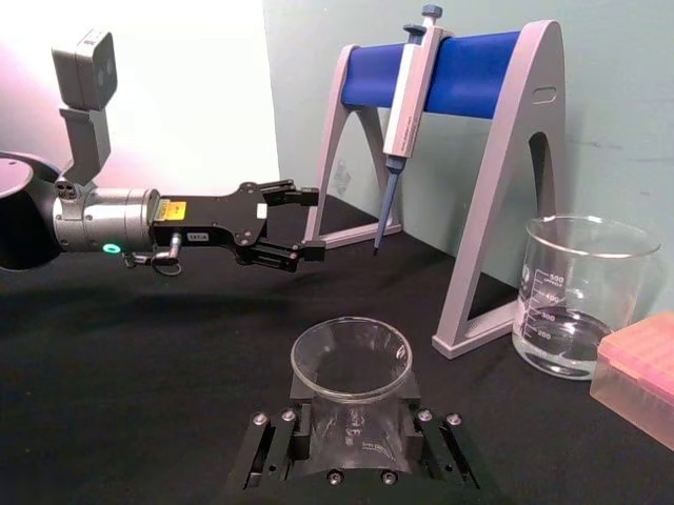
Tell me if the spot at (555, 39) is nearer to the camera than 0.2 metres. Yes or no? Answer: no
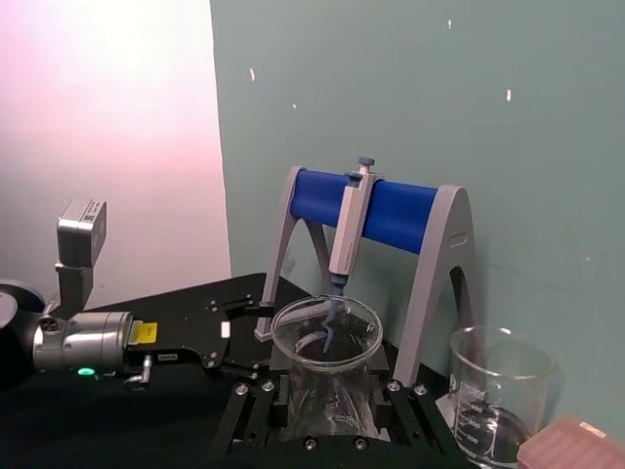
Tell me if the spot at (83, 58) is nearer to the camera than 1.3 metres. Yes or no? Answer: yes
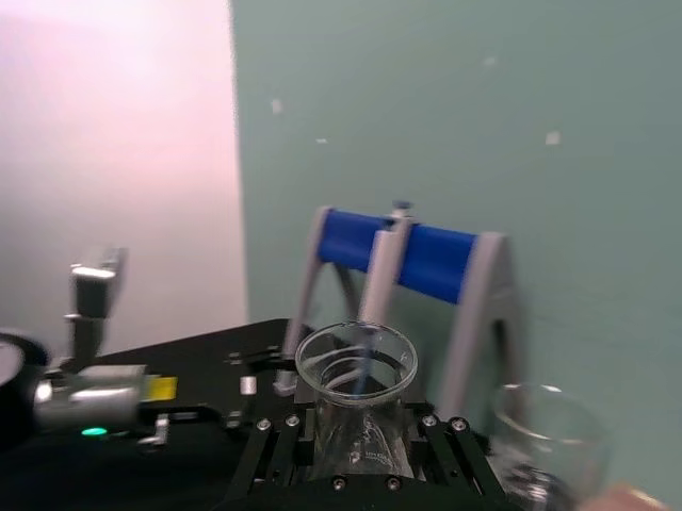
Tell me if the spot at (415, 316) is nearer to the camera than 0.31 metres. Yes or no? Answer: no
